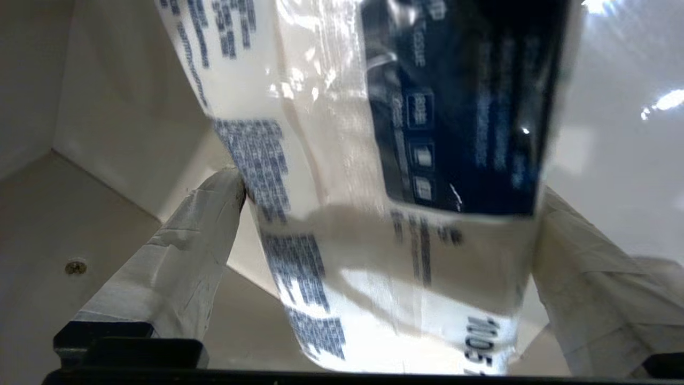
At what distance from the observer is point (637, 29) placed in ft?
0.31

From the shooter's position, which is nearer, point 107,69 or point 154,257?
point 154,257

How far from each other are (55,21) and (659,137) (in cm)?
20.1

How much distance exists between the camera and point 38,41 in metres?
0.12

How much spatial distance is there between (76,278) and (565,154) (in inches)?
8.15

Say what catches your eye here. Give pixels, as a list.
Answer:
- pack [374, 134]

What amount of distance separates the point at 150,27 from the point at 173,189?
0.261 ft

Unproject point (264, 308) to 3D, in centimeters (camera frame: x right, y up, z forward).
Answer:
(-4.7, -6.6, 20.7)

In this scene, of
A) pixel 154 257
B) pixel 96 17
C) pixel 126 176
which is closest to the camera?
pixel 154 257

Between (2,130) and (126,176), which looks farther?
(126,176)

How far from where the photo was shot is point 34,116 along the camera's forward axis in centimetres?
14.3

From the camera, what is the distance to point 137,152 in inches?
6.54

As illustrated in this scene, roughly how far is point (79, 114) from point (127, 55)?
0.05 metres

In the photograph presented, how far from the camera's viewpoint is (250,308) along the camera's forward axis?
201mm

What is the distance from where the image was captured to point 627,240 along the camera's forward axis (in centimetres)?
13.5

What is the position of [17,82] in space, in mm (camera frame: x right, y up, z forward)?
(-115, 41, 121)

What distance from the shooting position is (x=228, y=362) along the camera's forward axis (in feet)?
0.60

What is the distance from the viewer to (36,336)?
0.14 meters
